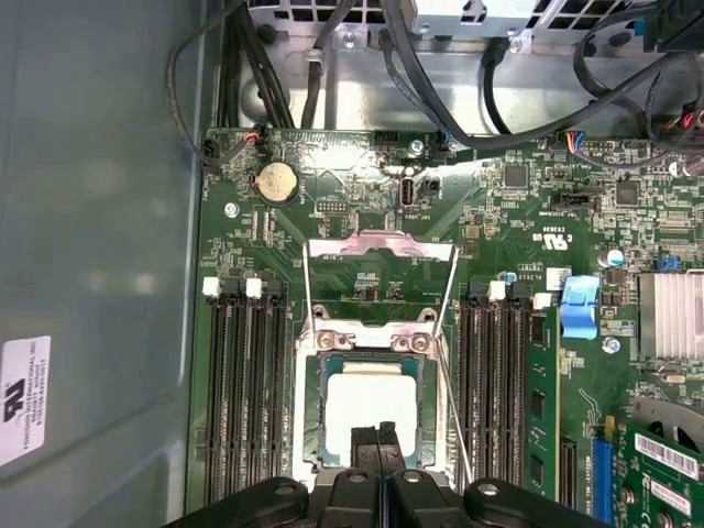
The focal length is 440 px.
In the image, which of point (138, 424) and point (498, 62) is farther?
point (498, 62)

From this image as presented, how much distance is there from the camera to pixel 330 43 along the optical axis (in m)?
0.244

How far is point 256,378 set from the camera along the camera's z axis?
0.709ft

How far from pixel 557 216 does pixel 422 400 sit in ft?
0.382

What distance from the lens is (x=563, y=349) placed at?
21.9 centimetres

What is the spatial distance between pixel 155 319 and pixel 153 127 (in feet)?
0.262

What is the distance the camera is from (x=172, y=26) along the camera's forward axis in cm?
19.0

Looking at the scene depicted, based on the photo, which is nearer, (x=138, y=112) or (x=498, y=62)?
(x=138, y=112)

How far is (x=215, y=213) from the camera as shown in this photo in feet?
0.739

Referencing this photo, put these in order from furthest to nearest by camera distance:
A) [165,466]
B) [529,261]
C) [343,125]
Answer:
[343,125] > [529,261] > [165,466]

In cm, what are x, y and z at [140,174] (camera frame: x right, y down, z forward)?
(-8.1, -3.6, 16.8)

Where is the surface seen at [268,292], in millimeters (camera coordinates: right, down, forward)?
(-38, 11, 205)

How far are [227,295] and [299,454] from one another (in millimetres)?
86

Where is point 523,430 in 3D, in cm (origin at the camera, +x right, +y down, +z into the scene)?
(8.4, 7.9, 21.1)

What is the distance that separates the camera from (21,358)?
0.357 ft

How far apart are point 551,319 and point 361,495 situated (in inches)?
5.19

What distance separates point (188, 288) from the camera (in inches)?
8.46

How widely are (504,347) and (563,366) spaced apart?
0.034 m

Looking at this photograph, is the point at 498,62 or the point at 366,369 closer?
the point at 366,369

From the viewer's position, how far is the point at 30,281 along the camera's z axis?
0.365 feet

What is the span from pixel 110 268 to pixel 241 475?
0.123m

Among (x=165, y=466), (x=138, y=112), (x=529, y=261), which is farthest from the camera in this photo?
(x=529, y=261)

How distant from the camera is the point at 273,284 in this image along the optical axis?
0.672 feet
